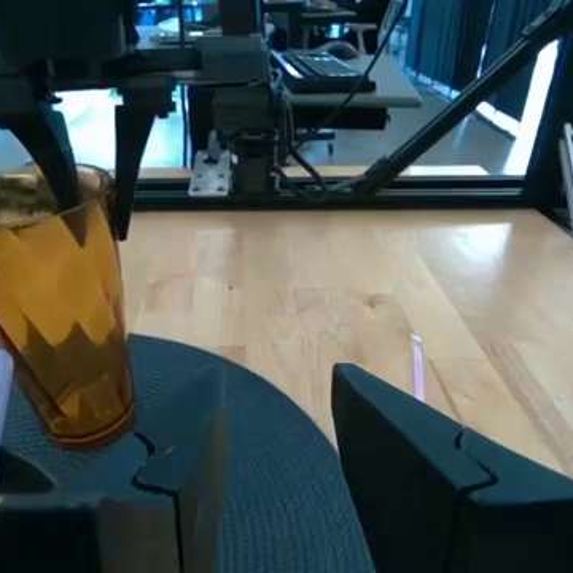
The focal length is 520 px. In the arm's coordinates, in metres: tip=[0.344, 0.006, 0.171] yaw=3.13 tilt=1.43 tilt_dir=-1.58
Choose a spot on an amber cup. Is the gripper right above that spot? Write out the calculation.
Amber cup: pixel (34, 252)
Going straight down, the gripper lands: below the image
Gap right in the image ≈ -0.103 m
Gap up in the image ≈ 0.136 m
Image right, in the arm's axes = (cos(yaw), sin(yaw)) = (cos(3.13), sin(3.13)) = (-1.000, 0.012)
Image up, in the arm's axes = (-sin(yaw), cos(yaw)) = (-0.012, -1.000)
Move = gap right * image right + gap up * image up = -0.103 * (-1.000, 0.012) + 0.136 * (-0.012, -1.000) = (0.101, -0.137) m
Target = tip + move = (0.344, 0.006) + (0.101, -0.137) = (0.445, -0.131) m
Distance to move = sqrt(0.101^2 + (-0.137)^2) = 0.170 m
Lined up (within 0.02 m)? 0.170 >= 0.02, so no
